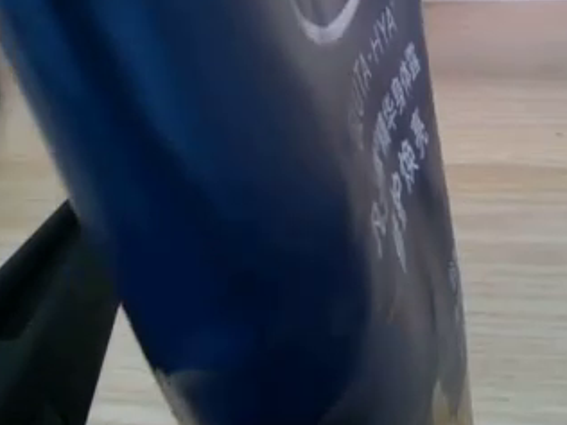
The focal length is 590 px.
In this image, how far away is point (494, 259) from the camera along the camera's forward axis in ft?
0.763

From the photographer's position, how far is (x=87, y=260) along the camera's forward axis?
9.5 cm

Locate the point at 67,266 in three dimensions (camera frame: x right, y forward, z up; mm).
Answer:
(-33, 93, -8)

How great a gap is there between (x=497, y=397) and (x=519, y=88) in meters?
0.197

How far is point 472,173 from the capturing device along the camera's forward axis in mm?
274

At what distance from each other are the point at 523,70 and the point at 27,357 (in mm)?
328

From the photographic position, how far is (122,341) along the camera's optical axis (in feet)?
0.764

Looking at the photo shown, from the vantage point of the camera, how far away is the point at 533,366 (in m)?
0.195

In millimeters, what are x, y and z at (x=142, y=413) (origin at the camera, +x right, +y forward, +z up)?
(-48, 208, -69)

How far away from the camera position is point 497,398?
18.9 centimetres

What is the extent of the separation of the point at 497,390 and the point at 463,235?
0.073 metres

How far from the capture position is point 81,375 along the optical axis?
0.091 metres

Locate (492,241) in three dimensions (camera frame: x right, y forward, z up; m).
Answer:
(0.088, 0.240, -0.012)

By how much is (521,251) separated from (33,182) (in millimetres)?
255

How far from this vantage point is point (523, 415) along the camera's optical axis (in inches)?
7.21

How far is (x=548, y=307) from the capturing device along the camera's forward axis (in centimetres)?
21.1
